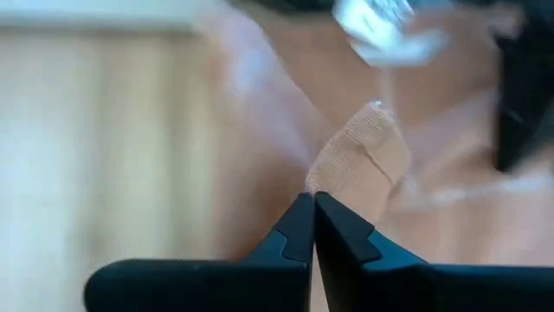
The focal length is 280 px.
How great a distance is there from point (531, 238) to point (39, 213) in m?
0.281

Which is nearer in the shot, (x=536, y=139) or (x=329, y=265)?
(x=329, y=265)

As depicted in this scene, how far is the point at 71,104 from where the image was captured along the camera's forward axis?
0.155 metres

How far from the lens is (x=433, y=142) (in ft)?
0.575

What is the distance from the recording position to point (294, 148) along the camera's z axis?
0.536 ft

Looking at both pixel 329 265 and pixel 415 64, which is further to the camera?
pixel 415 64

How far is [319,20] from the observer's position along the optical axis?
184 mm

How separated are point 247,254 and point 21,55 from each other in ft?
0.557

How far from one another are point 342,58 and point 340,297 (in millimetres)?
151

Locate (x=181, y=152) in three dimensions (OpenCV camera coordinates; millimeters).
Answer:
(-55, -3, 157)

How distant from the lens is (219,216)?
0.152 metres

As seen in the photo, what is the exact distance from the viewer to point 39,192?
5.68 inches

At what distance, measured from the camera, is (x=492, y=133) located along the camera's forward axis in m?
0.180

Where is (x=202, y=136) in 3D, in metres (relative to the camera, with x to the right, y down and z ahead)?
(-0.044, -0.013, 0.160)

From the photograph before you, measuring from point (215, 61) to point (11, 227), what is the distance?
137mm

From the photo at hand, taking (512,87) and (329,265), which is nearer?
(329,265)

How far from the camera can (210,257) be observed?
147 millimetres

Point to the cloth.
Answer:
(351, 160)
